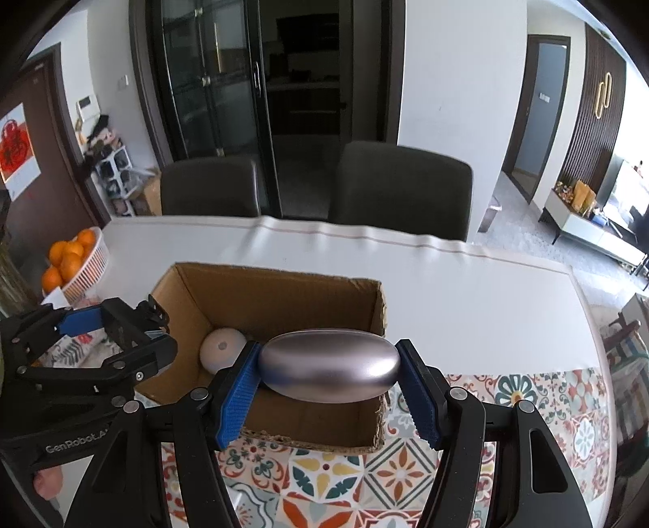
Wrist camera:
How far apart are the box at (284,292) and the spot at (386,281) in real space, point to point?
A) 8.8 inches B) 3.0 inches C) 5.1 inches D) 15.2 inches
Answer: A)
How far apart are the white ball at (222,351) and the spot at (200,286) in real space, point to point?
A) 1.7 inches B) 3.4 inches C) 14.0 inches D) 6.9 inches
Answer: B)
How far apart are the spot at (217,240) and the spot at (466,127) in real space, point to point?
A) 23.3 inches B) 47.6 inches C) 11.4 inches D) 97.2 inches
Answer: B)
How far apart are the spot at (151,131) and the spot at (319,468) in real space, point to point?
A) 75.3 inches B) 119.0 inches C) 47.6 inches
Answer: A)
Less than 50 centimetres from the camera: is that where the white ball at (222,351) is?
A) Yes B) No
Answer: A)
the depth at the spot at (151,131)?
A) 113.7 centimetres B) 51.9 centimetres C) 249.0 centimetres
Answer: A)
